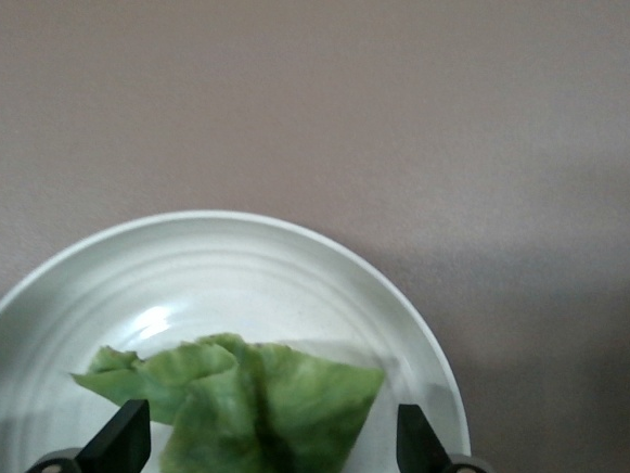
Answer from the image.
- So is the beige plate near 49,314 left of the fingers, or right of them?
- Left
